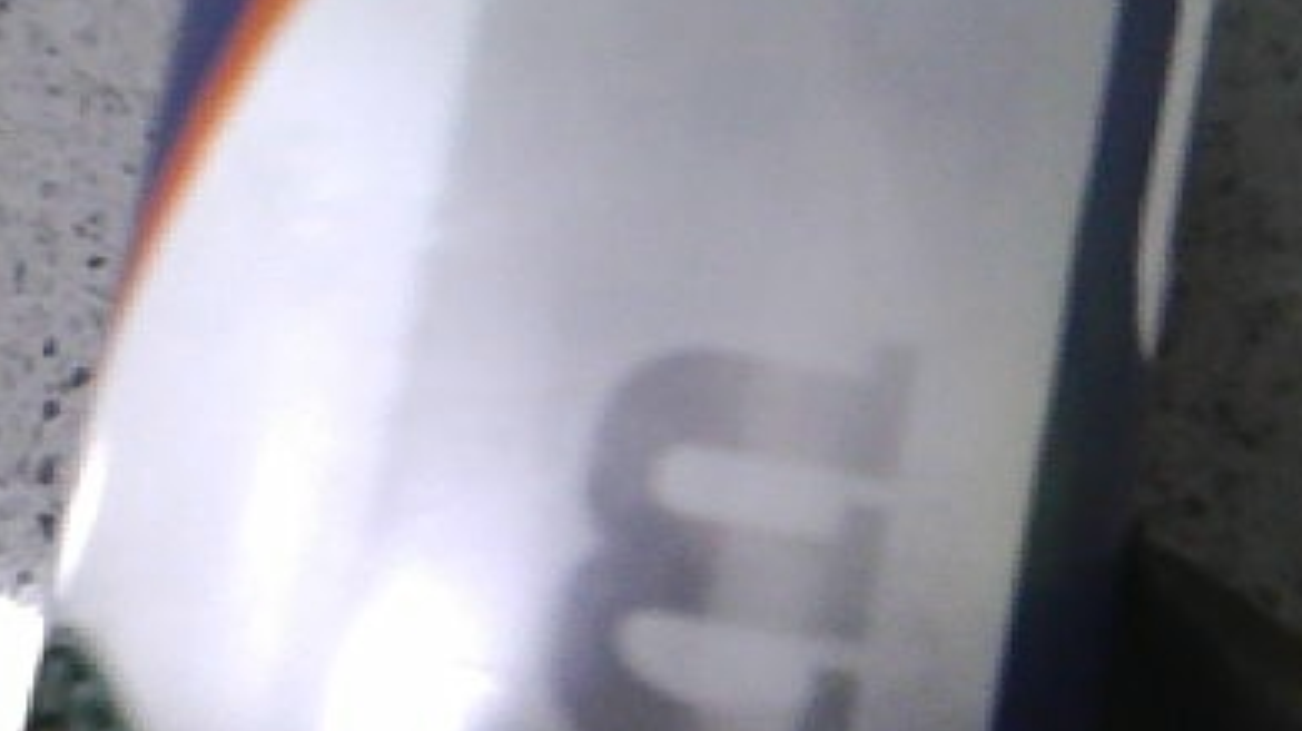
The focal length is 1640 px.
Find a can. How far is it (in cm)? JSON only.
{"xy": [595, 522], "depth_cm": 8.7}
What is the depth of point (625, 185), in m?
0.090
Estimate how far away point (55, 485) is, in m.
0.169
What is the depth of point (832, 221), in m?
0.090
